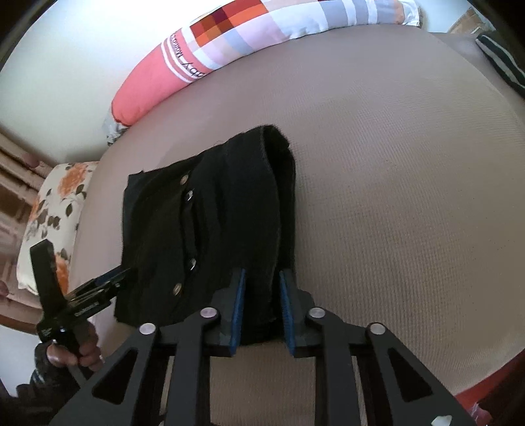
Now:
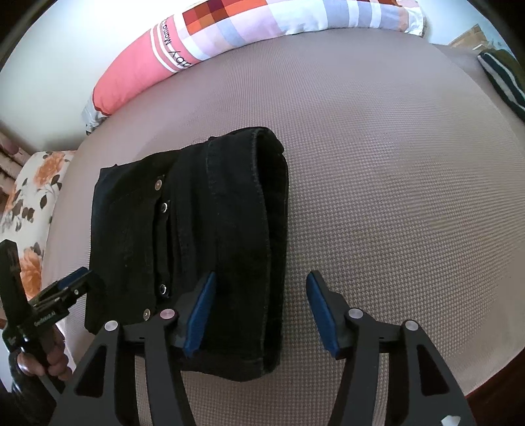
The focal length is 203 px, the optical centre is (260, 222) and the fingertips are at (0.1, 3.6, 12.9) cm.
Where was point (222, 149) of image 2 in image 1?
[238, 145]
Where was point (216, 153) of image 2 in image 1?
[234, 149]
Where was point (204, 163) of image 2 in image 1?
[224, 158]
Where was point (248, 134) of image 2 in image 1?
[257, 131]
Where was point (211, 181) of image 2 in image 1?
[231, 174]
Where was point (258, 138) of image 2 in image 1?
[265, 133]
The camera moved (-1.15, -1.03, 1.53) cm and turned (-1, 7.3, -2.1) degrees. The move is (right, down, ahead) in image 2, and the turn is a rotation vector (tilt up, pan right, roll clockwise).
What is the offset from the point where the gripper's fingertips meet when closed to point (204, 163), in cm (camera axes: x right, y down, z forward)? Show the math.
In image 1: (224, 158)
Lens distortion: too large to triangulate
Estimated depth ≈ 13.2 cm
Right of the camera ≈ -3.9 cm
Down from the camera ≈ -4.1 cm
Offset = (right, down, depth) − fingertips = (-3.9, -4.1, 13.2) − (0.1, 3.6, 12.9) = (-4.0, -7.7, 0.3) cm
If I closed now, would that point be between the fingertips? no
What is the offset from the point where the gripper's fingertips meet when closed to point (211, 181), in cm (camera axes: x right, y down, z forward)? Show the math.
In image 1: (231, 174)
Lens distortion: too large to triangulate
Estimated depth ≈ 12.8 cm
Right of the camera ≈ -3.2 cm
Down from the camera ≈ -2.7 cm
Offset = (right, down, depth) − fingertips = (-3.2, -2.7, 12.8) − (0.1, 3.6, 12.9) = (-3.3, -6.3, -0.1) cm
If I closed now, would that point be between the fingertips? no
